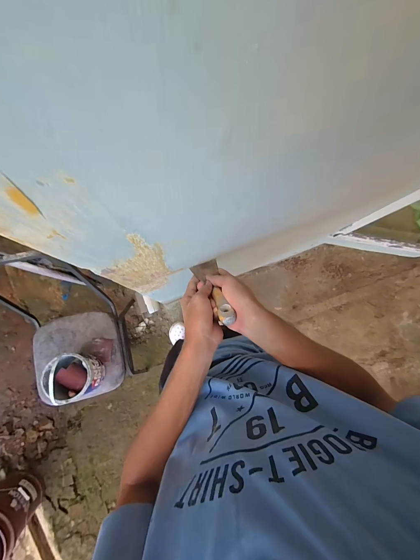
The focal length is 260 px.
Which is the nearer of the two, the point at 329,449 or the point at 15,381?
the point at 329,449

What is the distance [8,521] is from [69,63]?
5.940ft

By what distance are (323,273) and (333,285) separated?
117 mm

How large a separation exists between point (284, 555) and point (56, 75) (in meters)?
0.796

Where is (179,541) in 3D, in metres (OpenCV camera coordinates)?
(-0.027, 0.233, 0.224)

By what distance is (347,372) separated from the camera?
41.2 centimetres

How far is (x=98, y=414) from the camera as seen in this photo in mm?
1591

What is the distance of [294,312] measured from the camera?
1785mm

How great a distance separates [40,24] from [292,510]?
81.8 cm

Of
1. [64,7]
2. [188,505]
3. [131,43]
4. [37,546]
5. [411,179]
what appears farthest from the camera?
[37,546]

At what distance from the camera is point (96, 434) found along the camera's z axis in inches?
62.22

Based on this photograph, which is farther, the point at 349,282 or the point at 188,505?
the point at 349,282

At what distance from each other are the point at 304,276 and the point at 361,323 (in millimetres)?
537

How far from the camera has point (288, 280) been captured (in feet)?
5.914

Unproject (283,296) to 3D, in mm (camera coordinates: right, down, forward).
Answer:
(514, 122, 1804)

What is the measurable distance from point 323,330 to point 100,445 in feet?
5.324

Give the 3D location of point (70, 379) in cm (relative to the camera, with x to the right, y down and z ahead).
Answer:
(-57.9, 41.6, 107.8)

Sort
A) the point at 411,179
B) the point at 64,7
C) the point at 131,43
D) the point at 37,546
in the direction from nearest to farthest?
the point at 64,7 < the point at 131,43 < the point at 411,179 < the point at 37,546

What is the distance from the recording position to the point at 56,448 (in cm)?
157.5

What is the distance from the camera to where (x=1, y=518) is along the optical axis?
117.9 centimetres

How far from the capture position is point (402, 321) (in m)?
1.823

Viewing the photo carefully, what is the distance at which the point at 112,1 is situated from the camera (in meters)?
0.539

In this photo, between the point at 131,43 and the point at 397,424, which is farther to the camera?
the point at 131,43
